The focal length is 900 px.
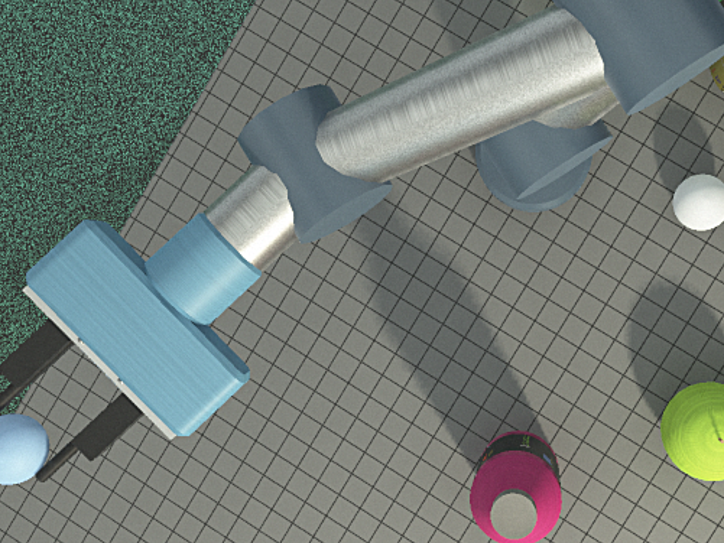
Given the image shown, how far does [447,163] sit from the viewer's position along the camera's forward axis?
28.61 inches

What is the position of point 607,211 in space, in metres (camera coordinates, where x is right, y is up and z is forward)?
(0.195, 0.048, 0.701)

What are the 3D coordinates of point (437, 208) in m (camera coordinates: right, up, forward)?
(0.061, 0.051, 0.728)

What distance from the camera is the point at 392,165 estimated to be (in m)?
0.527

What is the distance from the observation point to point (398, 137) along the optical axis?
512 millimetres

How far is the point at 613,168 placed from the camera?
700 mm

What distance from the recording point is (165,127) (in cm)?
148.2

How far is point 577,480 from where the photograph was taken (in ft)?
2.311

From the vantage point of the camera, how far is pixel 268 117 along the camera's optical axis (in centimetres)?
54.3

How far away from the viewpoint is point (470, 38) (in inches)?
28.49

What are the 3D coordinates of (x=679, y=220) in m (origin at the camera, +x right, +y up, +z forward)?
(0.243, 0.039, 0.669)

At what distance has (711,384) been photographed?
646 millimetres
